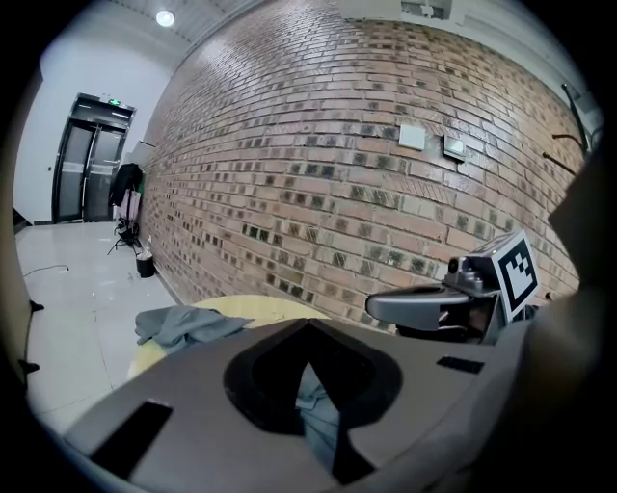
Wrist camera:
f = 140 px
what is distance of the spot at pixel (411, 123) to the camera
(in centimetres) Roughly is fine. 40 centimetres or so.
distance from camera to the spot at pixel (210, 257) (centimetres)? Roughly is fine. Roughly 83 centimetres from the viewpoint.
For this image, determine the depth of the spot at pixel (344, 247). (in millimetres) 517 millimetres.
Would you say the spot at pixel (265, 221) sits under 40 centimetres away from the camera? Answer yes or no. No.
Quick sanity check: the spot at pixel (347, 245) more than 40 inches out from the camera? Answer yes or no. No.
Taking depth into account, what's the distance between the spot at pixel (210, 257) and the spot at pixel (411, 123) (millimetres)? Around 1246 millimetres.
